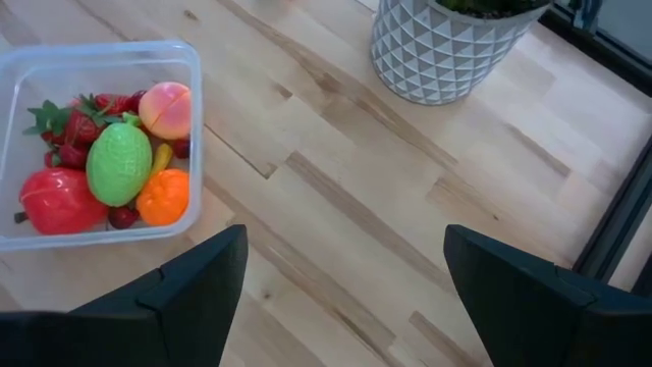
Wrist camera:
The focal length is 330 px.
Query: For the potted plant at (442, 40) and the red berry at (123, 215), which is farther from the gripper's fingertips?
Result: the red berry
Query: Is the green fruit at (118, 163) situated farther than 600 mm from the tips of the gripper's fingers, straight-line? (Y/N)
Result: N
